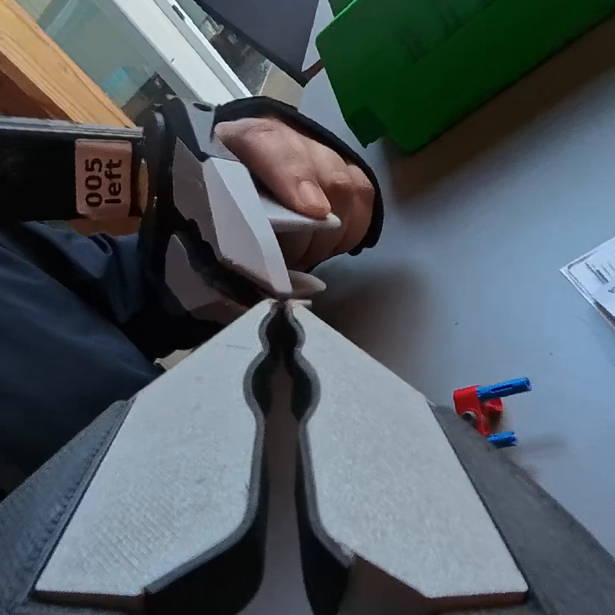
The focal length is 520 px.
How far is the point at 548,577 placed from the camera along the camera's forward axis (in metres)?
0.065

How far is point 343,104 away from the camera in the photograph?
1.162ft

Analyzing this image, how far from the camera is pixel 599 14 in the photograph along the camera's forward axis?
12.87 inches

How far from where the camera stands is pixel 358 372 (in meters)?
0.105

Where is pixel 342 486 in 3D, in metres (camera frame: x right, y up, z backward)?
(0.005, -0.028, -0.077)

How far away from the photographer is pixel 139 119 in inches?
169.22

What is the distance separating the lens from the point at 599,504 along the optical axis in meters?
0.147

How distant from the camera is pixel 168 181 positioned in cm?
23.6

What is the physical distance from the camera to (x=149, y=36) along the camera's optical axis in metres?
4.505

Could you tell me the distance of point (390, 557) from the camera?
0.217 ft
